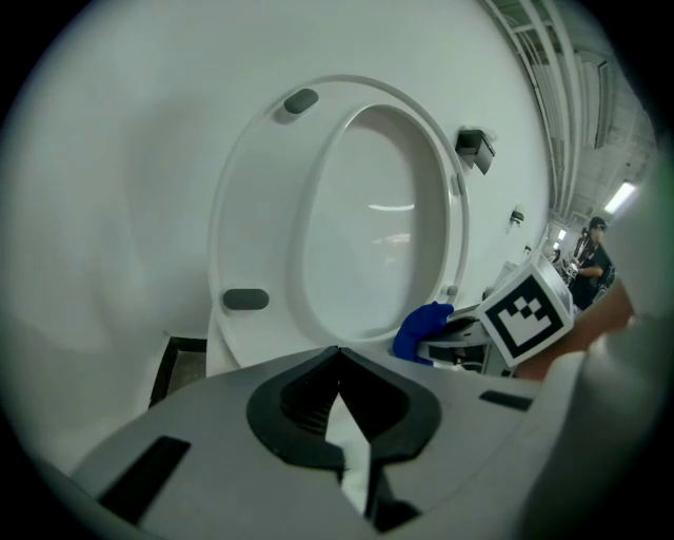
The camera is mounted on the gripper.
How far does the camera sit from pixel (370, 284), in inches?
8.2in
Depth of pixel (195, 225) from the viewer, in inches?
12.8in
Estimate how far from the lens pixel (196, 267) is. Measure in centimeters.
36.3cm
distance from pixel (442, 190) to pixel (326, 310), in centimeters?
26.1cm
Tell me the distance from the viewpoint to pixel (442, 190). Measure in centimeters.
21.9cm
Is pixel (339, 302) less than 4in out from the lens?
nope
